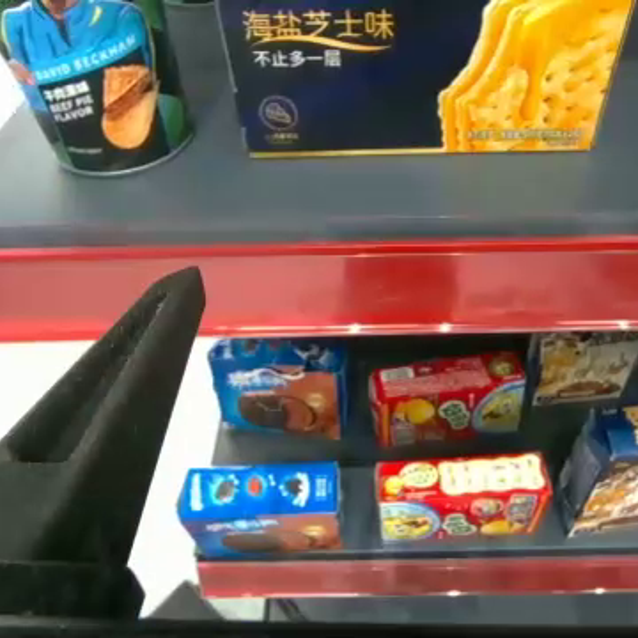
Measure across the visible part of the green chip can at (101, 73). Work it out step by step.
True size ≈ 6.6 cm
Opposite edges: (24, 94), (173, 54)
Apparent size = √((173 − 24)² + (94 − 54)²) = 154 px
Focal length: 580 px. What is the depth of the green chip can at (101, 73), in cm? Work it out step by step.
Distance from the camera = focal length × true size ÷ apparent size = 580 × 6.6 ÷ 154 = 24.9 cm
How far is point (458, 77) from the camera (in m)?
0.26
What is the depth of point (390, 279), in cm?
25.1
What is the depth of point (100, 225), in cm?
25.3
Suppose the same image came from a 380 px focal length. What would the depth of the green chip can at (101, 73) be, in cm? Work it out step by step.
Distance from the camera = focal length × true size ÷ apparent size = 380 × 6.6 ÷ 154 = 16.3 cm
